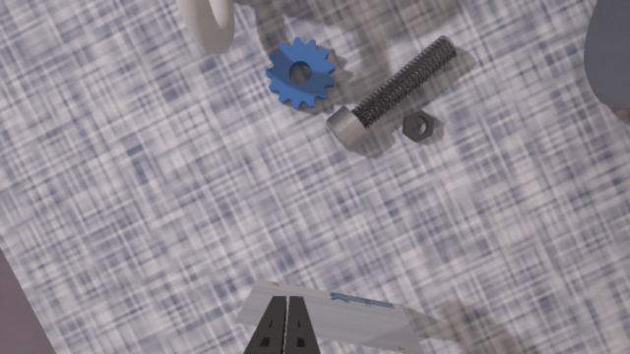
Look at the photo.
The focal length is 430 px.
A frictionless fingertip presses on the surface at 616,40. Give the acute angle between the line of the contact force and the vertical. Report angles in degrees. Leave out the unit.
90
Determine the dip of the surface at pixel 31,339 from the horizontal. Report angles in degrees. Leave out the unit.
90
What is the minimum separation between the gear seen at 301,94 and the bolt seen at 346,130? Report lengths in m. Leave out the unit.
0.008
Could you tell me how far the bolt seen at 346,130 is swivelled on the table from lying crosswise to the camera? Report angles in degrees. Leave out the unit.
39
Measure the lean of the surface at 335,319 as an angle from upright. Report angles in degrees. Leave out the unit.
0
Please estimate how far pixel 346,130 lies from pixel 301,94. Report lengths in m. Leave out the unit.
0.027
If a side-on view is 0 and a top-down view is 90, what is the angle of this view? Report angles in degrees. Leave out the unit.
86
